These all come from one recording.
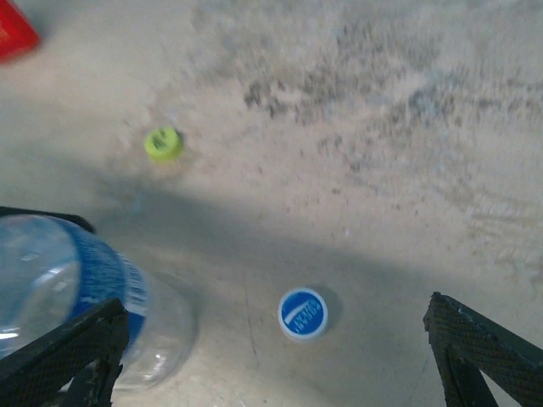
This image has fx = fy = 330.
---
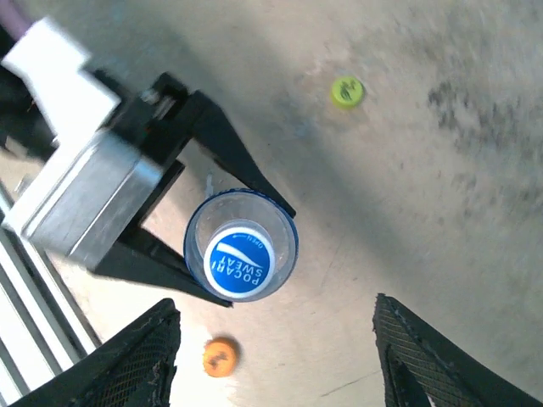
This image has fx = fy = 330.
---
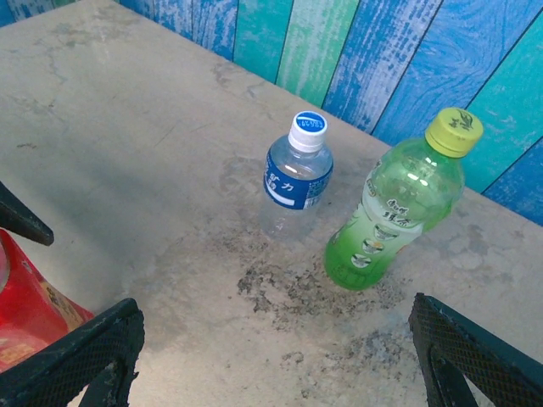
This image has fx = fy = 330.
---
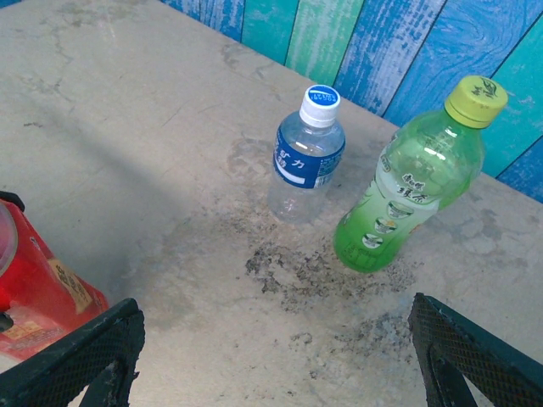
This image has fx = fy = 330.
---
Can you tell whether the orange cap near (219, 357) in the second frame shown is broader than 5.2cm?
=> no
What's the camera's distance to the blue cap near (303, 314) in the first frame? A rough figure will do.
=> 19cm
